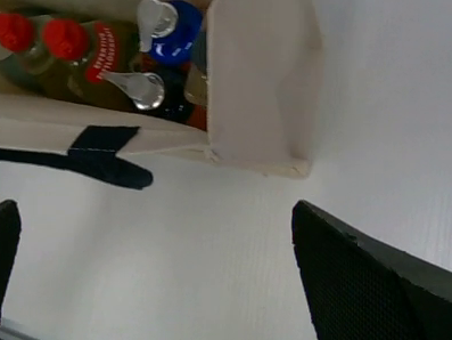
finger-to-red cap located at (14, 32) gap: 10 in
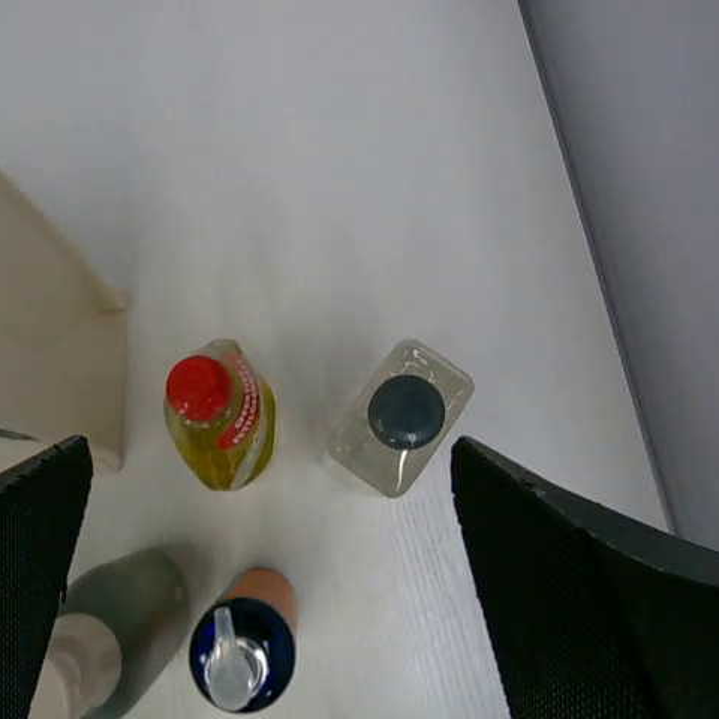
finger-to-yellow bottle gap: 5 in
